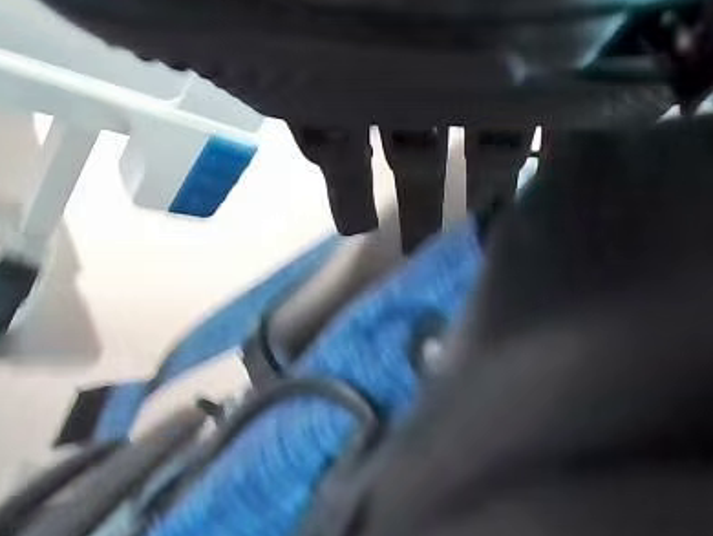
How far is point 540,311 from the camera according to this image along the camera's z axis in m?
0.060

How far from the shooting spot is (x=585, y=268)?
0.192 ft

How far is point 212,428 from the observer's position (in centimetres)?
10.2

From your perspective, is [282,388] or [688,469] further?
[282,388]

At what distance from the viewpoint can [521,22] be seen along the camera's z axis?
0.056 m

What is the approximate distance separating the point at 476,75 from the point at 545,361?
0.033 metres

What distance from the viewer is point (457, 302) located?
3.33 inches

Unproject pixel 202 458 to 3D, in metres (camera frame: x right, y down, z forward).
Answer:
(-0.024, 0.030, 0.089)

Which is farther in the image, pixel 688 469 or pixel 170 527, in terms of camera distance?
pixel 170 527

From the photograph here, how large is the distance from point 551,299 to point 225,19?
0.143 ft

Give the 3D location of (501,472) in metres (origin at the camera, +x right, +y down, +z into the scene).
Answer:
(0.014, 0.021, 0.052)

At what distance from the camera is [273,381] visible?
9.4cm

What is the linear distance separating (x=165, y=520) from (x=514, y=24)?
7.5 centimetres

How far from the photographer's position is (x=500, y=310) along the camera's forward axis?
0.213ft

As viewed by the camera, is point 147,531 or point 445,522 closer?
point 445,522

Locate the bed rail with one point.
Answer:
[17,83]

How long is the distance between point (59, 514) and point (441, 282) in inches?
3.03

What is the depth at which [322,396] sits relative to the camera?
97mm
